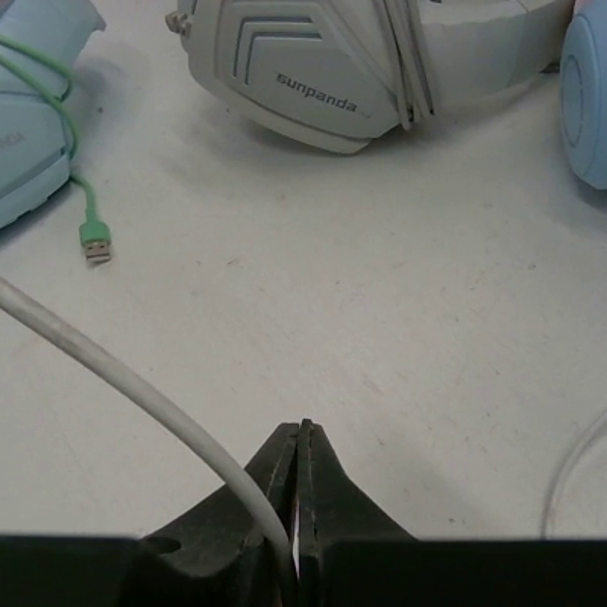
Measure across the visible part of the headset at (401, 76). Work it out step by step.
Physical size ≈ 16.0 cm
Edges: (193, 76), (531, 76)
Apparent size = 531 - 193 = 338 px
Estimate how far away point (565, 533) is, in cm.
18.7
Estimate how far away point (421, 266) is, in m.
0.26
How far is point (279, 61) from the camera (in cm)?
25.5
